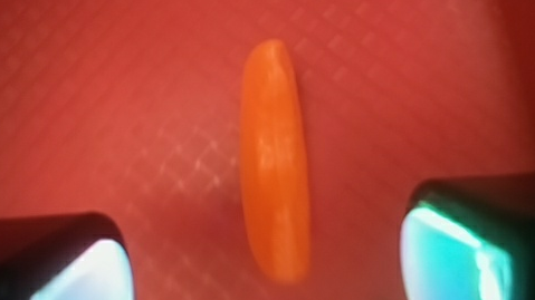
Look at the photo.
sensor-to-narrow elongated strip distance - 10 centimetres
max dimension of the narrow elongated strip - 7 centimetres
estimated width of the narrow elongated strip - 2 centimetres
